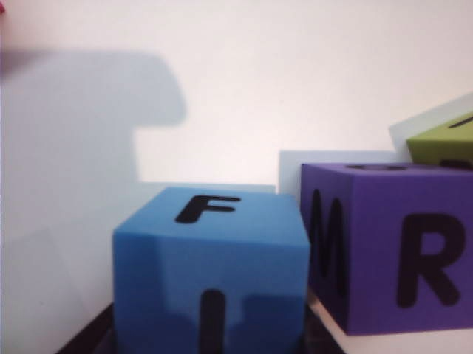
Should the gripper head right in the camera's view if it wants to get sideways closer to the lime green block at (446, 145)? Yes
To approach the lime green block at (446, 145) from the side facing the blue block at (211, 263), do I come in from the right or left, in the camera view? Left
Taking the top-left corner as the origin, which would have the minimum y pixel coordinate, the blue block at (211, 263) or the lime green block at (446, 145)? The lime green block
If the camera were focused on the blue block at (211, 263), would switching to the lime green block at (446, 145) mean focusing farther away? Yes
